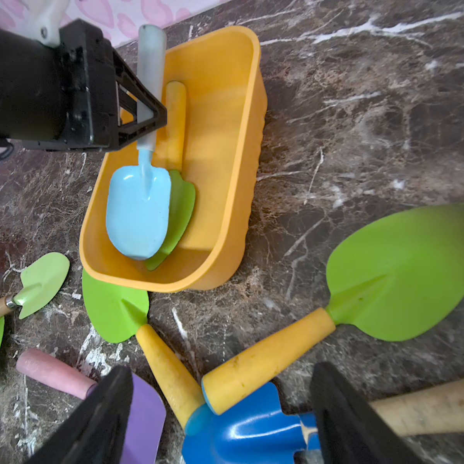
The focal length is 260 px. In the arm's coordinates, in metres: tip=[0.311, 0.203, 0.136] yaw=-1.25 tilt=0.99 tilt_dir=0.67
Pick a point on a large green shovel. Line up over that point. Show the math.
Large green shovel: at (401, 271)
Where the gripper would land: (293, 373)
Error right in the picture ≈ 0.082 m
Error up in the picture ≈ 0.061 m
Picture right, in the arm's axes = (cos(yaw), sin(yaw)) = (cos(-1.25), sin(-1.25)) = (0.315, -0.949)
Picture up, in the arm's axes = (-sin(yaw), cos(yaw)) = (0.949, 0.315)
Move = error right × picture right + error up × picture up = 0.082 × (0.315, -0.949) + 0.061 × (0.949, 0.315) = (0.084, -0.059) m
Target = tip + move = (0.311, 0.203) + (0.084, -0.059) = (0.395, 0.144) m
Distance to move = √(0.084² + (-0.059)²) = 0.103 m
Already lined up (within 0.02 m)? 0.103 ≥ 0.02, so no
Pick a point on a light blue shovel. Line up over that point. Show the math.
Light blue shovel: at (138, 202)
Where the gripper would land: (293, 373)
Error right in the picture ≈ -0.122 m
Error up in the picture ≈ 0.138 m
Picture right, in the arm's axes = (cos(yaw), sin(yaw)) = (cos(-1.25), sin(-1.25)) = (0.315, -0.949)
Picture up, in the arm's axes = (-sin(yaw), cos(yaw)) = (0.949, 0.315)
Move = error right × picture right + error up × picture up = -0.122 × (0.315, -0.949) + 0.138 × (0.949, 0.315) = (0.093, 0.159) m
Target = tip + move = (0.311, 0.203) + (0.093, 0.159) = (0.404, 0.362) m
Distance to move = √(0.093² + 0.159²) = 0.184 m
Already lined up (within 0.02 m)? 0.184 ≥ 0.02, so no
